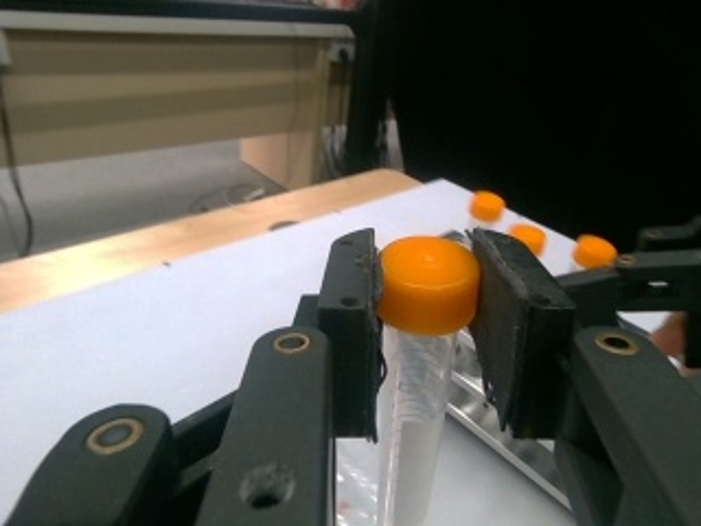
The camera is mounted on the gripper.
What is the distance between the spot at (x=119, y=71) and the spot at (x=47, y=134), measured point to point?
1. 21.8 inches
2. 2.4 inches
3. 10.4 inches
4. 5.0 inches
3.
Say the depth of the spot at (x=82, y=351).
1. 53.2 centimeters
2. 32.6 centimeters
2.
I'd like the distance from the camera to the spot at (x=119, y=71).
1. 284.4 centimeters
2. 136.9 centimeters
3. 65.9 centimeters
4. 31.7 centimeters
2.
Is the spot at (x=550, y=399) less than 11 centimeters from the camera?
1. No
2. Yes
2.
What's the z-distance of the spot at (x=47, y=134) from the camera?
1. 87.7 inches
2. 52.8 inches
2.
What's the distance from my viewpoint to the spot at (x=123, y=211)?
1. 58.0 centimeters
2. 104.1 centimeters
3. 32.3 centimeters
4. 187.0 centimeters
4.
